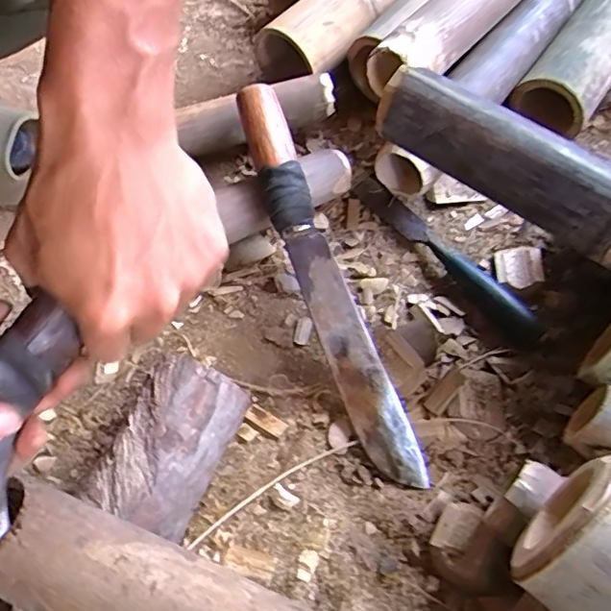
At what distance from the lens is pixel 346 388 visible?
411mm

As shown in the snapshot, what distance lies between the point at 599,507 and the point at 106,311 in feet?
0.77

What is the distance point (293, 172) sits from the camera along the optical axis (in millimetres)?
447

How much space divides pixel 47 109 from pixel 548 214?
0.980ft

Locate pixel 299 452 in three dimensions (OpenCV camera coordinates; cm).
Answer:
(-0.5, 10.7, 40.3)

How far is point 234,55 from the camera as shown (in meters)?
0.65

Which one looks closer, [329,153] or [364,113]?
[329,153]

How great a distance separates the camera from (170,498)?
1.133ft

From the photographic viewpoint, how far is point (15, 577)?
280 mm

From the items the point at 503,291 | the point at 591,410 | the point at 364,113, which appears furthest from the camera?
the point at 364,113

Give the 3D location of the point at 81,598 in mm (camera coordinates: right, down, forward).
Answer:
(-108, 141, 268)

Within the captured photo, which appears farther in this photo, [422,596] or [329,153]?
[329,153]

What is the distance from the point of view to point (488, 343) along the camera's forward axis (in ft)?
1.53

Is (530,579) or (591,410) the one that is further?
(591,410)

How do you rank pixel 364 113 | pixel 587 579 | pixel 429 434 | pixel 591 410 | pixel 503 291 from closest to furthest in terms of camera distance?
pixel 587 579, pixel 591 410, pixel 429 434, pixel 503 291, pixel 364 113

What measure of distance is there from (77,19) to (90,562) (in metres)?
0.25

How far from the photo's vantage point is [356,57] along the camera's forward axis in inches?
22.46

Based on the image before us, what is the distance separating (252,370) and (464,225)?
0.815 feet

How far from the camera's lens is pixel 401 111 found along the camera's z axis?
383 mm

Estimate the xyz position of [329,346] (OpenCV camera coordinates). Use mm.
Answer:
(18, 31, 421)

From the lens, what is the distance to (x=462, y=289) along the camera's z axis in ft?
1.62

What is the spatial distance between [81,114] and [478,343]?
14.08 inches

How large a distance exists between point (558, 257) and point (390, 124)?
0.22 meters
